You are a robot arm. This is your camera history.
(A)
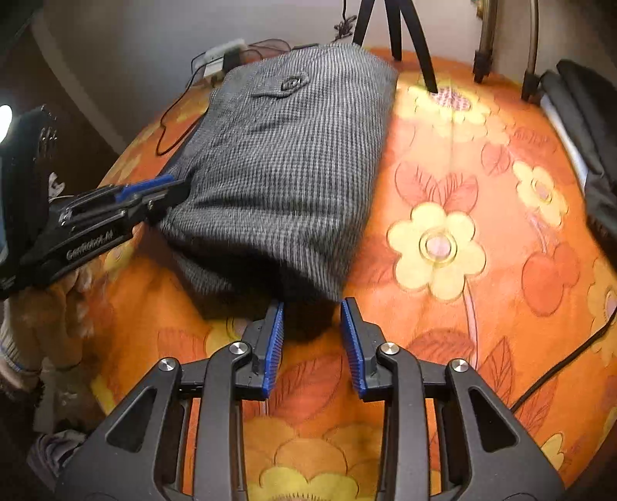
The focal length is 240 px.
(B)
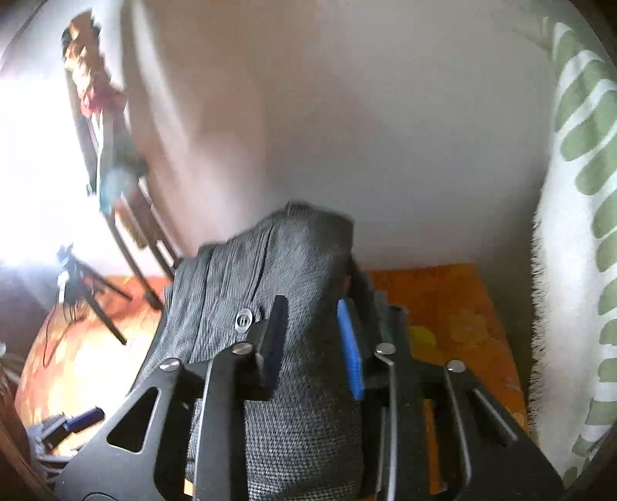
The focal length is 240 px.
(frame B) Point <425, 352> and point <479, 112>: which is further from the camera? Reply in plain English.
Point <425, 352> is the more distant one.
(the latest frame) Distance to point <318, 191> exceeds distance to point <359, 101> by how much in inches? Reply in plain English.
Close to 3.0 inches.
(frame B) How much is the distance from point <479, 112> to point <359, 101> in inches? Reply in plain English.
That's roughly 5.6 inches.
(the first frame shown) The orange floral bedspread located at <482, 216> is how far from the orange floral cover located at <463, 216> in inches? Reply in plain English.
~0.7 inches
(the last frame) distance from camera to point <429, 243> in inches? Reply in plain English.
Close to 12.6 inches.
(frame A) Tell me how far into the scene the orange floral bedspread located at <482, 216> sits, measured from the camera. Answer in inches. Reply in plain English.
I'd estimate 5.4 inches.
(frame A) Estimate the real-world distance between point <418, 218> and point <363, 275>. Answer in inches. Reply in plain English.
About 2.2 inches apart.
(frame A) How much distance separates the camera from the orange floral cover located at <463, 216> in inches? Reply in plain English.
About 5.6 inches.
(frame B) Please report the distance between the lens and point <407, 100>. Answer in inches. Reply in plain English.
Its depth is about 7.9 inches.
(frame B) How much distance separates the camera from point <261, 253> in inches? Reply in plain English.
The camera is 8.0 inches from point <261, 253>.
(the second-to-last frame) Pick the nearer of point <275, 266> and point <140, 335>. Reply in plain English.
Point <275, 266> is in front.
